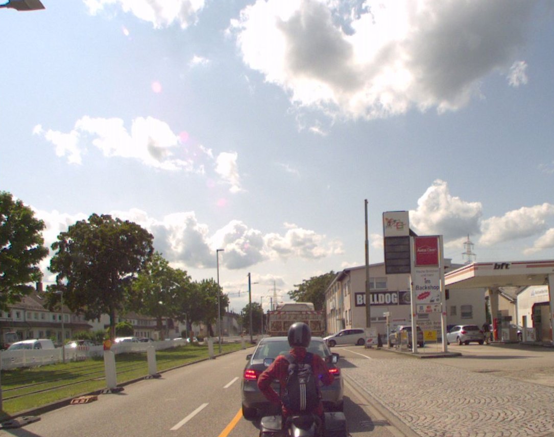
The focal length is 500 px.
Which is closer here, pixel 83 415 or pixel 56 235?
pixel 83 415

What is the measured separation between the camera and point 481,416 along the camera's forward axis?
744 cm

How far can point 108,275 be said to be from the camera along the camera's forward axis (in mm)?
41707

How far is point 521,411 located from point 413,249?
18.3 m

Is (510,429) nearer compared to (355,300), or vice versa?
(510,429)

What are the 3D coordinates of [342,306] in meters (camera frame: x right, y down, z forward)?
(7.90, 10.35, 58.40)

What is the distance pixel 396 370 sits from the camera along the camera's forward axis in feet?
54.1

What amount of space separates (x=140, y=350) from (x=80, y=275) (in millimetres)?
10648

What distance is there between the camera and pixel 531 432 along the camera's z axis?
6.20m

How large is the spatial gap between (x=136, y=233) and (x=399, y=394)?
1356 inches

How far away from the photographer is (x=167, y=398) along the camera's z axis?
11.7 metres

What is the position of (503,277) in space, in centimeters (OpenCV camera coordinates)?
(1387, 354, 2989)

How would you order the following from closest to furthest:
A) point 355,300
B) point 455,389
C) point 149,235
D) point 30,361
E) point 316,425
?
point 316,425 < point 455,389 < point 30,361 < point 149,235 < point 355,300

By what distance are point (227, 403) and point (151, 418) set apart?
2.15 meters

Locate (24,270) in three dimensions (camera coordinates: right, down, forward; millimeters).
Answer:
(-12834, 2662, 25628)

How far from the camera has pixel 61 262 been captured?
133ft

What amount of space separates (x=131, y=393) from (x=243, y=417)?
6.04 metres

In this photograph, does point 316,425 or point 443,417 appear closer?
point 316,425

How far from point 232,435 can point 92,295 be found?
33.7 metres

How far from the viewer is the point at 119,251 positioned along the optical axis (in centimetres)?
4015

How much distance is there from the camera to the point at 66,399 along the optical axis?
11.7m

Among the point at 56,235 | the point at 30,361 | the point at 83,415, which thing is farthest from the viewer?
the point at 56,235

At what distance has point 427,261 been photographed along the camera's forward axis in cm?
2546
